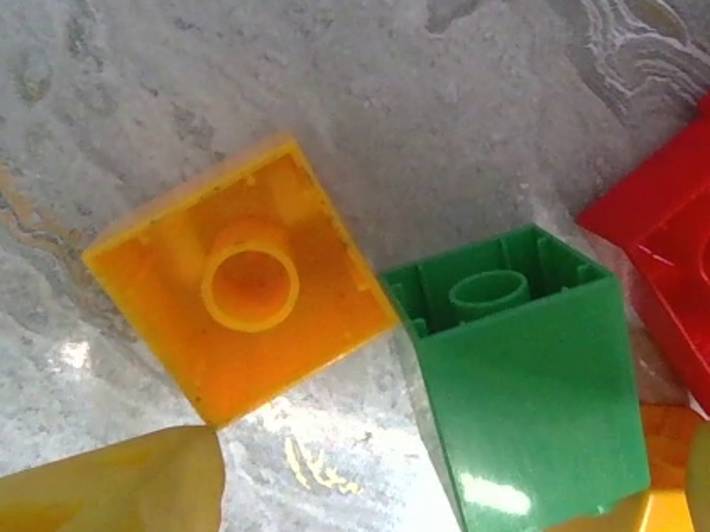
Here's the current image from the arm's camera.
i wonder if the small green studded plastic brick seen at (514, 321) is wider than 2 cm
yes
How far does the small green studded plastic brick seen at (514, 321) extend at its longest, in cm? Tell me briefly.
Roughly 4.8 cm.
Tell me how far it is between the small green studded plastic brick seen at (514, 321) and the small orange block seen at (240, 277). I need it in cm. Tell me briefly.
Around 4.0 cm.
